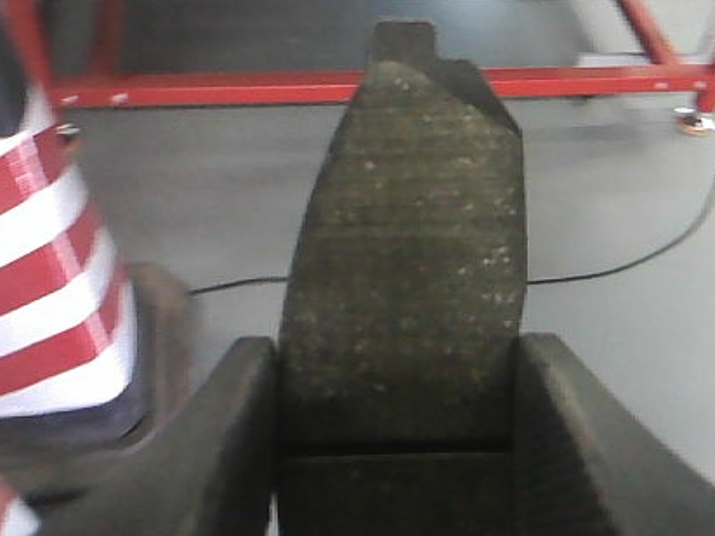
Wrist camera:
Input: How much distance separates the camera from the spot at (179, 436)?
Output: Maybe 3.9 in.
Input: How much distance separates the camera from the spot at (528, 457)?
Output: Maybe 4.5 in.
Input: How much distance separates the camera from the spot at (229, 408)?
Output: Maybe 4.2 in.
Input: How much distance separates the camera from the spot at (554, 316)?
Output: Maybe 55.5 in.
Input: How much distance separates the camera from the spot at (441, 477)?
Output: Maybe 5.0 in.
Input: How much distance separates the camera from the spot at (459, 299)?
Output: Maybe 5.0 in.
